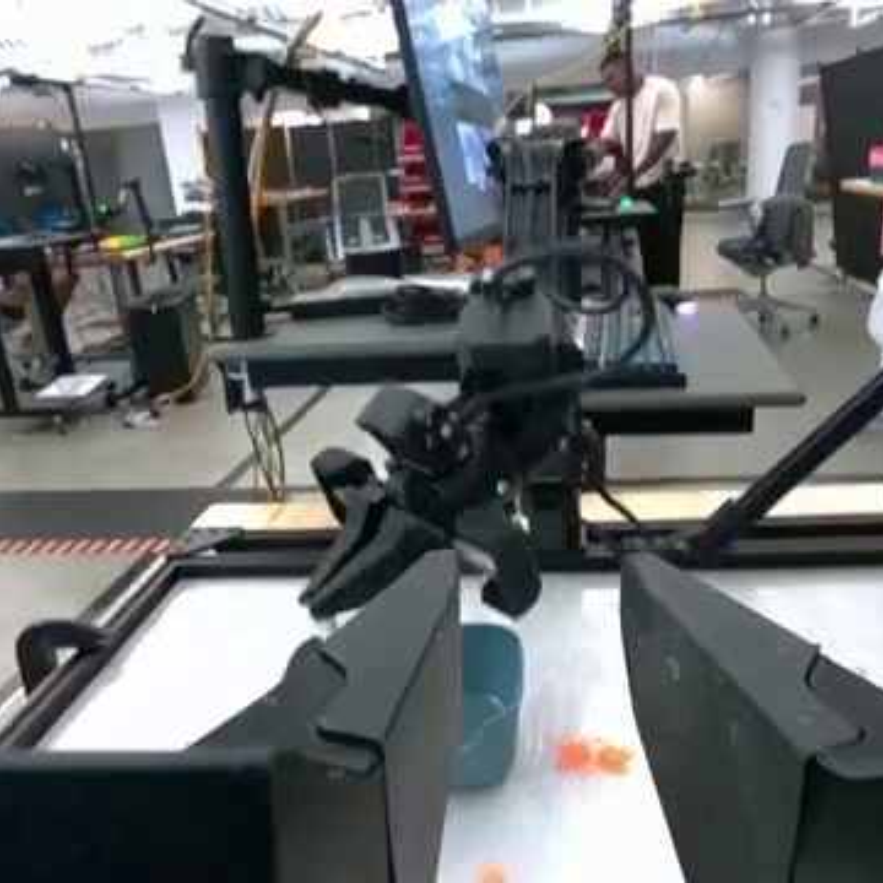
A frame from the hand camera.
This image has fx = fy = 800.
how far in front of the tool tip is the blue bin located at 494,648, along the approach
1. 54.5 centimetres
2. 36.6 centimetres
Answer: 2
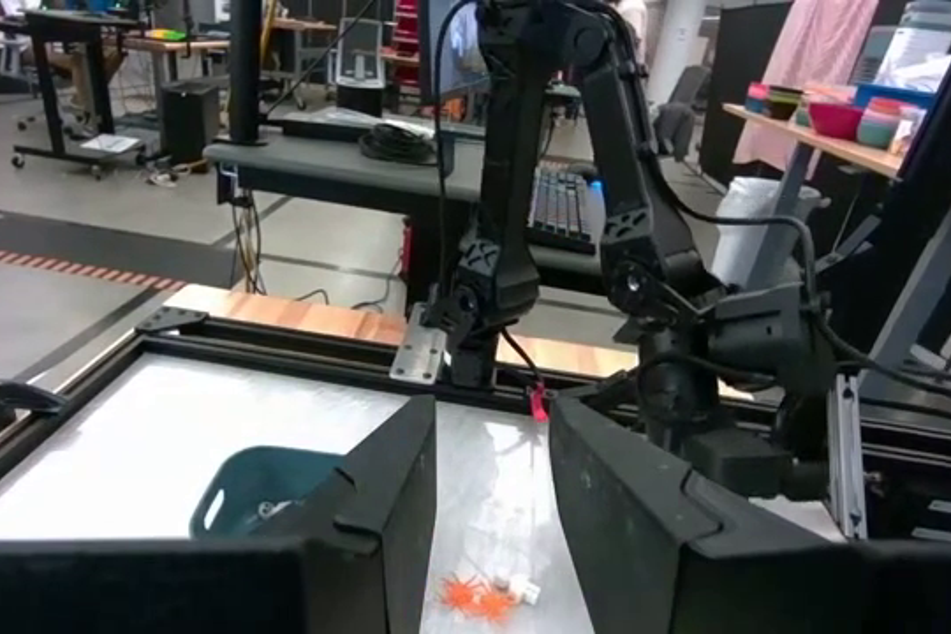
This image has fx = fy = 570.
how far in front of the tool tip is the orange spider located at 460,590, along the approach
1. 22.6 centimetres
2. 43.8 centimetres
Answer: 1
